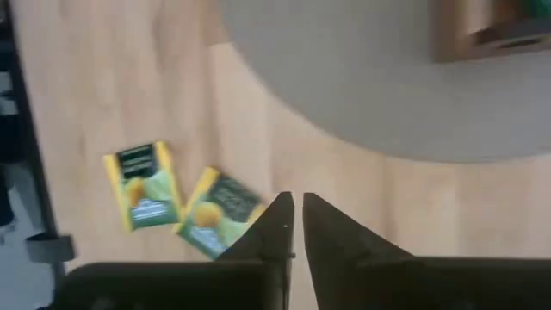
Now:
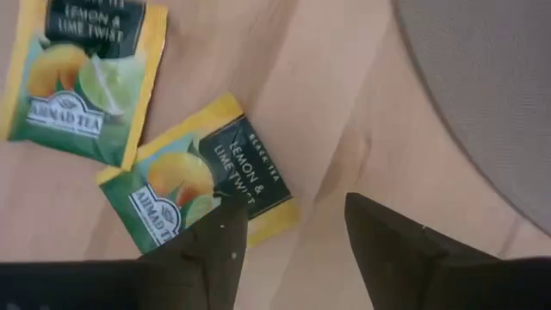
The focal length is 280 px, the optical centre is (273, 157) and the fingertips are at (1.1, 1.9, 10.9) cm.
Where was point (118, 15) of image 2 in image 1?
[145, 154]
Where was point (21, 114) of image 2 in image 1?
[130, 218]
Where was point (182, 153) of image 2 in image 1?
[204, 203]
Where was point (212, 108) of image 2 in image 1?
[204, 177]
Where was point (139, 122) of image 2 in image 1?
[178, 198]
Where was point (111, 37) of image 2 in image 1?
[147, 166]
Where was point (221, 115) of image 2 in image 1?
[210, 178]
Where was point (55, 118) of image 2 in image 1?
[143, 213]
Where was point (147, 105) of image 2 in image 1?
[177, 188]
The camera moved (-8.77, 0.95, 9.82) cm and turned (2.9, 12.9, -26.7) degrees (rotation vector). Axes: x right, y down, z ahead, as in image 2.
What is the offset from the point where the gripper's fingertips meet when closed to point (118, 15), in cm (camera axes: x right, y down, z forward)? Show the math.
Match in image 1: (145, 154)
Lens distortion: small
Without the rotation = (145, 154) rotated by (-2.9, -12.9, 26.7) degrees = (76, 88)
Parallax in y = 88 - 15 = 73 px
Pixels from centre = 88 - 157 = -69 px
Depth = (focal length * move down - pixels from centre * move ahead) / parallax = (280 * 0.95 - (-69) * 9.82) / 73 = (266 - (-677.58)) / 73 = 943.58 / 73 = 12.9 cm
Right of the camera = (x - centre x) * depth / focal length = (118 - 273) * 12.9 / 280 = -7.1 cm
Down from the camera = (y - centre y) * depth / focal length = (15 - 157) * 12.9 / 280 = -6.5 cm
Offset = (right, down, depth) - fingertips = (-7.1, -6.5, 12.9) - (1.1, 1.9, 10.9) = (-8.2, -8.4, 2.0) cm
Would closing now pinch that exact spot? no
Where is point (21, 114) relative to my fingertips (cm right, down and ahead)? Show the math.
Match in image 1: (130, 218)
Lens distortion: small
Without the rotation = (130, 218) rotated by (-2.9, -12.9, 26.7) degrees = (20, 144)
Parallax in y = 144 - 114 = 30 px
Pixels from centre = 144 - 157 = -13 px
Depth = (focal length * move down - pixels from centre * move ahead) / parallax = (280 * 0.95 - (-13) * 9.82) / 30 = (266 - (-127.66)) / 30 = 393.66 / 30 = 13.1 cm
Right of the camera = (x - centre x) * depth / focal length = (21 - 273) * 13.1 / 280 = -11.8 cm
Down from the camera = (y - centre y) * depth / focal length = (114 - 157) * 13.1 / 280 = -2.0 cm
Offset = (right, down, depth) - fingertips = (-11.8, -2.0, 13.1) - (1.1, 1.9, 10.9) = (-12.9, -3.9, 2.2) cm
Would closing now pinch that exact spot? no
